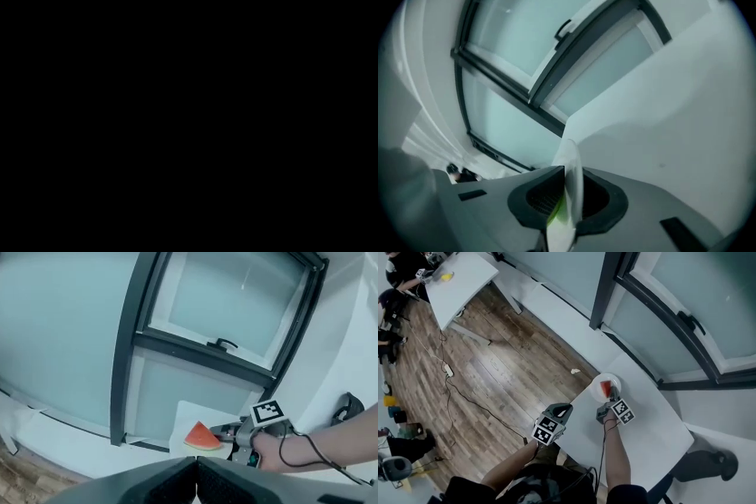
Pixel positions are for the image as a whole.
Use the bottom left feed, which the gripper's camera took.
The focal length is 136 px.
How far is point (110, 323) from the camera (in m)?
0.629
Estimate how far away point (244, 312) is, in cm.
65.8
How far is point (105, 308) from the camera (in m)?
0.593
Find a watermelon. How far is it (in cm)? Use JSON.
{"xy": [201, 437], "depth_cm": 29.3}
